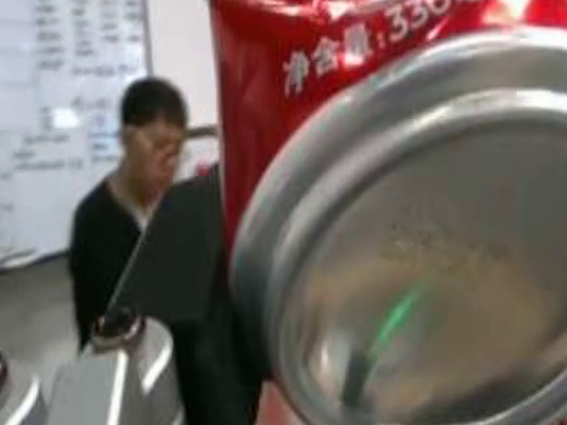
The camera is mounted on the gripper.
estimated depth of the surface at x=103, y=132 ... 304 centimetres
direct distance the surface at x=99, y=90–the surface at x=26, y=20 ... 38 centimetres
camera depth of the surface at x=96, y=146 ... 303 centimetres
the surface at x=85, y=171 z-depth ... 299 centimetres
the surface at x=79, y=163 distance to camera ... 297 centimetres
